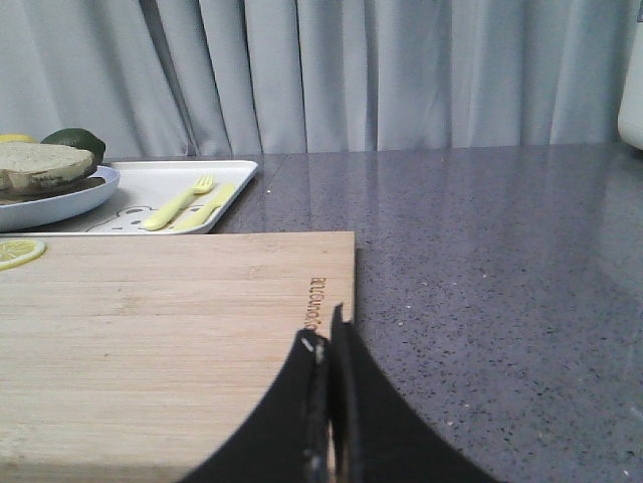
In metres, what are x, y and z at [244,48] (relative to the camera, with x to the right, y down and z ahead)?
(-0.109, -0.266, 0.732)

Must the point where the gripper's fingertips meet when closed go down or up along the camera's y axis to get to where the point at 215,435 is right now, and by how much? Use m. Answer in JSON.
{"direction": "down", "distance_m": 0.054}

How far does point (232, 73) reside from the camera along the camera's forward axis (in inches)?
28.95

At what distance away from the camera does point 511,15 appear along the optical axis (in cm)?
66.6

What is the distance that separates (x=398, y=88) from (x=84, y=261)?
0.504 meters

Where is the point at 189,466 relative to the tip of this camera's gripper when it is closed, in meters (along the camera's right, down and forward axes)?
(-0.054, 0.061, 0.079)

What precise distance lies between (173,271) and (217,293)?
54 mm

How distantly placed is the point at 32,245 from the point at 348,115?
0.487 metres

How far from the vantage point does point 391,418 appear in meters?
0.076

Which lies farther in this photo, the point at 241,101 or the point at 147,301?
the point at 241,101

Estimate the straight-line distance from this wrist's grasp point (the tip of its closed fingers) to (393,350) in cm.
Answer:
17.6

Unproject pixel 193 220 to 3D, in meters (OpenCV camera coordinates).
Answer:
(-0.120, -0.009, 0.477)

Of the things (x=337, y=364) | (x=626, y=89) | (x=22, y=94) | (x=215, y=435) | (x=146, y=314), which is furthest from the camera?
(x=22, y=94)

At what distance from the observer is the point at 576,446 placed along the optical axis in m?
0.215

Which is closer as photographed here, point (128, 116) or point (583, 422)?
point (583, 422)

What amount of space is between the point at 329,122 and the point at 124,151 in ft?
1.100

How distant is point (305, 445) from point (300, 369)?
0.023 metres

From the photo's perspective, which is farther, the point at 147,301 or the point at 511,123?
the point at 511,123

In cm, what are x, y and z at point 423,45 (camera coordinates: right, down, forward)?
(14.8, -25.9, 70.2)

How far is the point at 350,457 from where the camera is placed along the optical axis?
0.067 m

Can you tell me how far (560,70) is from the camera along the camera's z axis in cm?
68.9

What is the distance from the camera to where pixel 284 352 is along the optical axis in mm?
259

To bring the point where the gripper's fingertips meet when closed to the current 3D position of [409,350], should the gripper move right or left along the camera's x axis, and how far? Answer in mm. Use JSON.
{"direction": "right", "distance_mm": 49}

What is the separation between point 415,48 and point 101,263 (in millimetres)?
523

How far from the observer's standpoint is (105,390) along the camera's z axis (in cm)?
23.9

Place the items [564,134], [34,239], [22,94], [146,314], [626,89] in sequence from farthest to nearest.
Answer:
[22,94]
[564,134]
[626,89]
[34,239]
[146,314]

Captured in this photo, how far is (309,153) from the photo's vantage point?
2.501 ft
